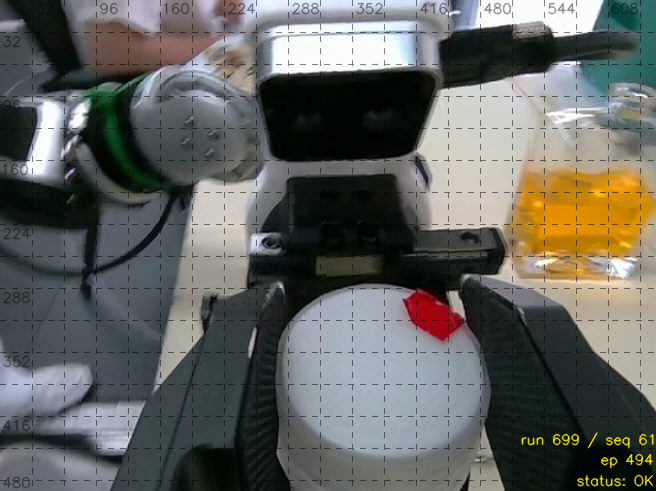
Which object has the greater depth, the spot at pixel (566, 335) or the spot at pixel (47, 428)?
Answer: the spot at pixel (47, 428)
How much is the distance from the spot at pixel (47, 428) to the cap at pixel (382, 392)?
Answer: 116.9 cm
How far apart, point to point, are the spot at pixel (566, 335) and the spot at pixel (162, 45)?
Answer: 100.0 cm
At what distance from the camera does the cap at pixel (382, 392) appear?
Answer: 8.0 cm
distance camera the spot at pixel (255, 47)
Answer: 10.8 cm
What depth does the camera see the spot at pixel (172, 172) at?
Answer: 24.2 cm
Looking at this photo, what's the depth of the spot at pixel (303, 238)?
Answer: 12.9 cm
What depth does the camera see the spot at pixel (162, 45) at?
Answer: 93.1 cm
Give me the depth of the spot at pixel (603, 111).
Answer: 33.3 cm
